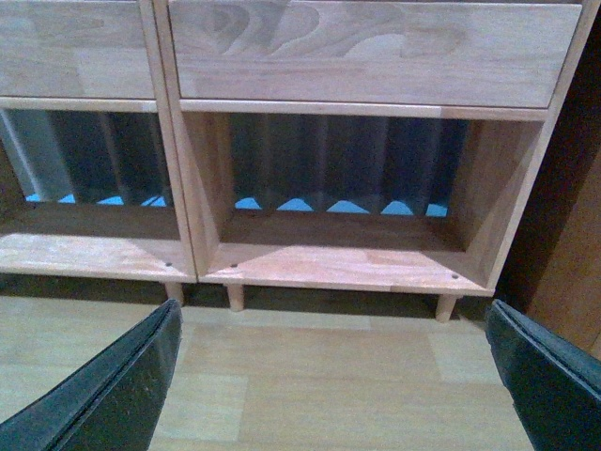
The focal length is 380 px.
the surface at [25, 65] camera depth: 547 mm
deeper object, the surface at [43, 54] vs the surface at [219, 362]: the surface at [219, 362]
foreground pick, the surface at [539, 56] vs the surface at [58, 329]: the surface at [539, 56]
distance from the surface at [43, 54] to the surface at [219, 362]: 599 mm
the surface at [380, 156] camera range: 922 mm
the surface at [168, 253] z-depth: 844 mm
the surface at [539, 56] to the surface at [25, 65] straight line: 732 mm
